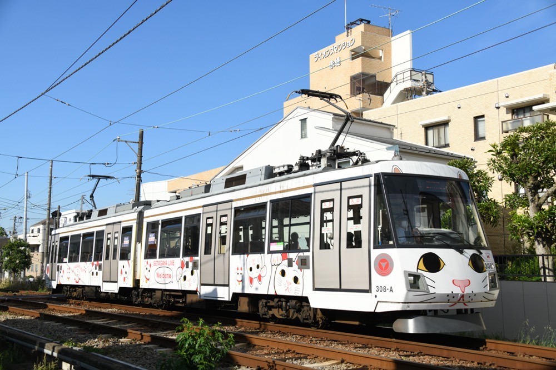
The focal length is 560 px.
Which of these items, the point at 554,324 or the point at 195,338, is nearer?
the point at 195,338

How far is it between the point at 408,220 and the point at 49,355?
21.5 ft

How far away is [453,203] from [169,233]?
9123 millimetres

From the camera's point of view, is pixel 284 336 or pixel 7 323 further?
pixel 7 323

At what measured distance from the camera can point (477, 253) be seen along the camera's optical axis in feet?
32.2

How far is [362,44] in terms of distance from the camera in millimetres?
50188

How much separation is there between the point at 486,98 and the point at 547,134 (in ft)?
50.6

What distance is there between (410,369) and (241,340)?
13.4 feet

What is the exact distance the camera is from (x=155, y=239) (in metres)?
17.3

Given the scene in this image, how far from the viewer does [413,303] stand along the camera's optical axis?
30.0 ft

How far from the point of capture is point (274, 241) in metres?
12.2

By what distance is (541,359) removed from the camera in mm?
8516

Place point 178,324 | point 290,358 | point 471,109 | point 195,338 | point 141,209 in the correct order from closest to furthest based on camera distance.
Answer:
point 195,338, point 290,358, point 178,324, point 141,209, point 471,109

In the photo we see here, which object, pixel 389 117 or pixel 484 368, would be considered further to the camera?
pixel 389 117

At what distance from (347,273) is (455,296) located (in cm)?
191

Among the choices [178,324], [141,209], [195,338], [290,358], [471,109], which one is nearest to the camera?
[195,338]

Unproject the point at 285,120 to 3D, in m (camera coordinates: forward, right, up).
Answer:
(31.64, 0.43, 3.68)

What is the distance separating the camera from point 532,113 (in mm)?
26141

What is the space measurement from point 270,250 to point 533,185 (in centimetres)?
710

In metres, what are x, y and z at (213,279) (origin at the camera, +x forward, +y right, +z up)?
(14.27, -1.66, -2.41)

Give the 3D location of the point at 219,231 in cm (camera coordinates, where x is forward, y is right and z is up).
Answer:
(1427, -150, -120)

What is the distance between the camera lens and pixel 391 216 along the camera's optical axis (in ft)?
31.4

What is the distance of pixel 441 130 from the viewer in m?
31.1
